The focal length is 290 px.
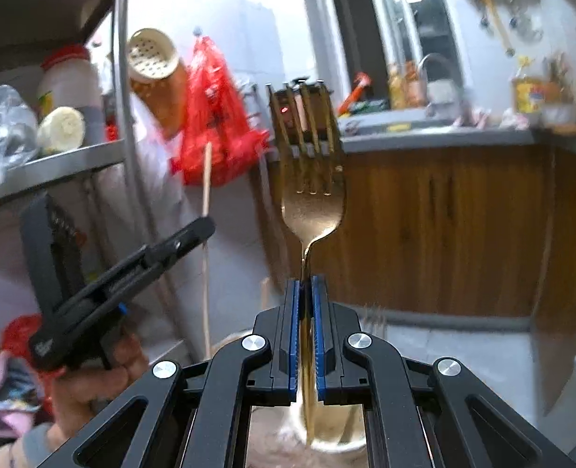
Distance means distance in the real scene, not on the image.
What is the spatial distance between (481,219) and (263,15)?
1472 millimetres

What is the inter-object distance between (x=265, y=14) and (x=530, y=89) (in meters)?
1.406

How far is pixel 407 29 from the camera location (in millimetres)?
1220

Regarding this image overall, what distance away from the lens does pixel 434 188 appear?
857 millimetres

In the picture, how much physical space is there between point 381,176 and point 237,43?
92.7cm

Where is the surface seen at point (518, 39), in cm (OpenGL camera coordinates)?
(107.8, 90.6, -79.0)

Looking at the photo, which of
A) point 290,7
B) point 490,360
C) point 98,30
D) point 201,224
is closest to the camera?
point 201,224

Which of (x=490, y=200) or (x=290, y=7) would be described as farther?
(x=290, y=7)

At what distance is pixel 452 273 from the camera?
36.16 inches

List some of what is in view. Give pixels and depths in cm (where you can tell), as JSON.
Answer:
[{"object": "white holder", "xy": [335, 444], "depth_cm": 16.9}, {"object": "metal shelf rack", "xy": [26, 182]}, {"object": "gold fork", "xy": [313, 191], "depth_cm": 13.8}, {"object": "hanging red bag", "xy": [213, 130], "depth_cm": 95.7}]

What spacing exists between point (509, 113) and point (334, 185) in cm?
90.8

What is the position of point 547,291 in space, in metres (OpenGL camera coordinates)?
(0.854, -0.212, -0.657)

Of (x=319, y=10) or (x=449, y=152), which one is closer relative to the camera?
(x=449, y=152)

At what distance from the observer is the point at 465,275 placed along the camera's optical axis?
2.931 ft

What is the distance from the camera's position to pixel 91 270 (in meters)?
0.594

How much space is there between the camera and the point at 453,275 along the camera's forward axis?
3.016ft

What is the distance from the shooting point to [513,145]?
655 mm

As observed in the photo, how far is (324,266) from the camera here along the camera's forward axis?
1.225 meters
